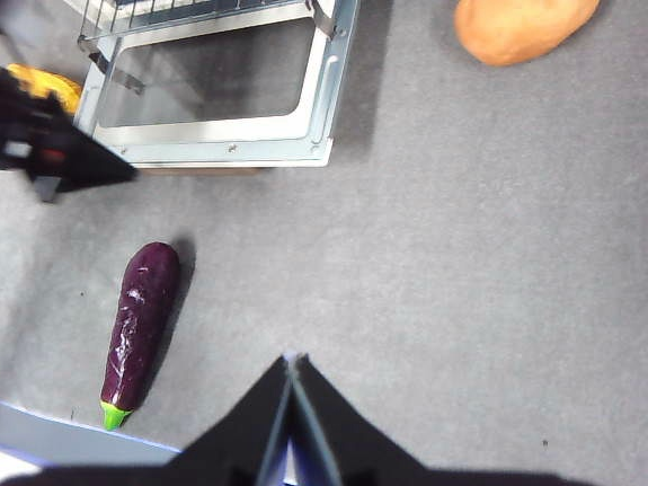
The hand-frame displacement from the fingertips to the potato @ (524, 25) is 146 millimetres to the right, 100 millimetres up and 244 millimetres forward.
